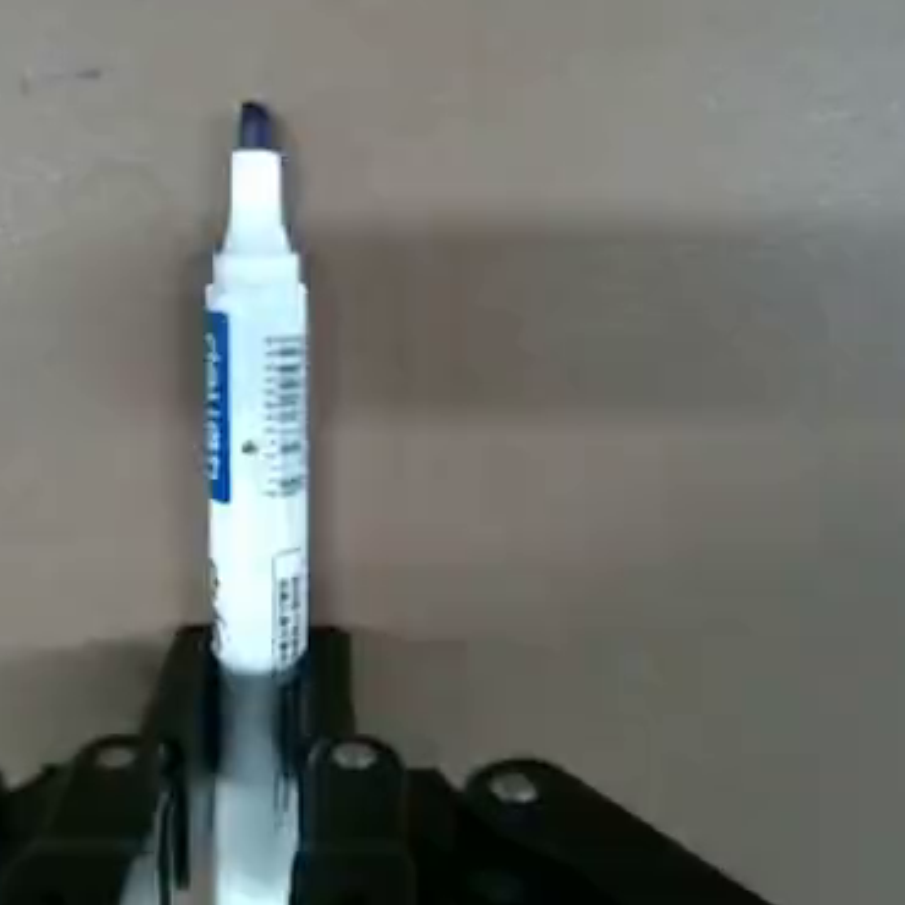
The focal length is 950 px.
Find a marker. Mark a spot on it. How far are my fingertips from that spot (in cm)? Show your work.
Where the fingertips would meet: at (264, 683), depth ≈ 15.6 cm
Marker: at (258, 289), depth ≈ 13.3 cm
Ahead = object depth - fingertip depth = 13.3 - 15.6 = -2.3 cm
Right of the fingertips ≈ 0.0 cm
Down from the fingertips ≈ -6.3 cm
Straight-line distance = sqrt(ahead^2 + right^2 + down^2) = sqrt((-2.3)^2 + 0.0^2 + (-6.3)^2) = 6.7 cm
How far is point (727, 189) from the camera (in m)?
0.147
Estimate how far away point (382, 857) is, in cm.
8.4
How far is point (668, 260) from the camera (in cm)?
14.8
